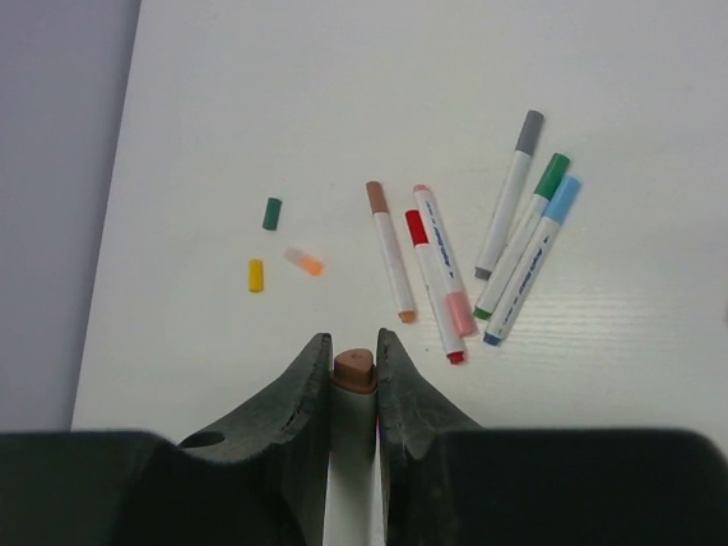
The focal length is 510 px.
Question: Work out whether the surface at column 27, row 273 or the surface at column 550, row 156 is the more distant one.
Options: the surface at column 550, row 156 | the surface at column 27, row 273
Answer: the surface at column 27, row 273

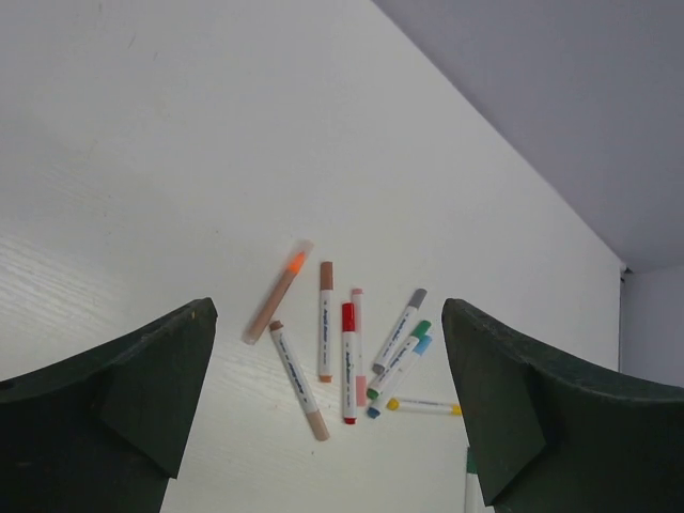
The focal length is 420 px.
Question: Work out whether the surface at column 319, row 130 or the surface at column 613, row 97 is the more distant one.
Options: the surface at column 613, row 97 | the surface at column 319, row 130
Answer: the surface at column 613, row 97

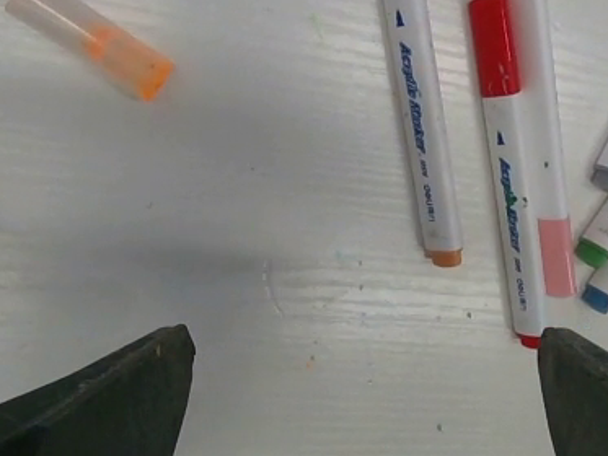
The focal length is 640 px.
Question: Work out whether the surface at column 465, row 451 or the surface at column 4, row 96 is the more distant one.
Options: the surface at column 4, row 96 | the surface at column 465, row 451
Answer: the surface at column 465, row 451

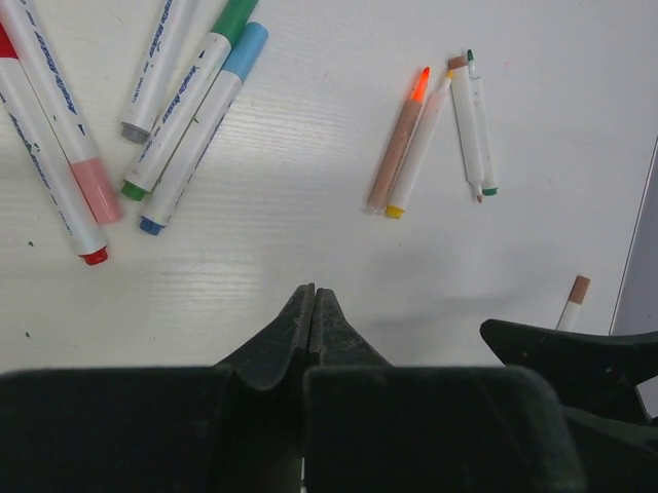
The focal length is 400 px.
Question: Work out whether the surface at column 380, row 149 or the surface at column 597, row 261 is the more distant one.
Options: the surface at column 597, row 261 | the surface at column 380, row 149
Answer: the surface at column 597, row 261

